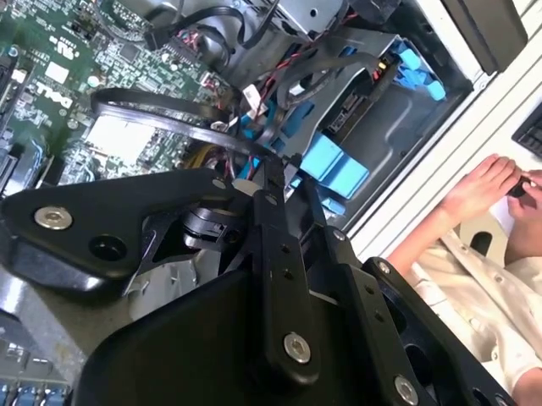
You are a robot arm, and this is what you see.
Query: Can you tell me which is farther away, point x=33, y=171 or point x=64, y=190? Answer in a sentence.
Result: Between point x=33, y=171 and point x=64, y=190, the more distant from the lens is point x=33, y=171.
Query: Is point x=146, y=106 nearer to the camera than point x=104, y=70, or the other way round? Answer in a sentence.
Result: Between point x=146, y=106 and point x=104, y=70, the nearer to the camera turns out to be point x=146, y=106.
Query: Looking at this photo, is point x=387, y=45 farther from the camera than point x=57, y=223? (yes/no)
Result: yes
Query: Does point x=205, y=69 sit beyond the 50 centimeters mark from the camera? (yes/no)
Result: no
